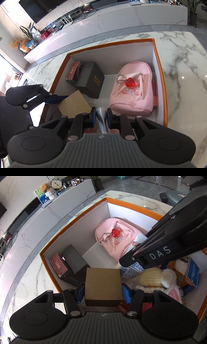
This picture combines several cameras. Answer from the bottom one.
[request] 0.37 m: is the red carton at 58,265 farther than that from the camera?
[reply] no
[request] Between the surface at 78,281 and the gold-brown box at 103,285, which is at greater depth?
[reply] the surface at 78,281
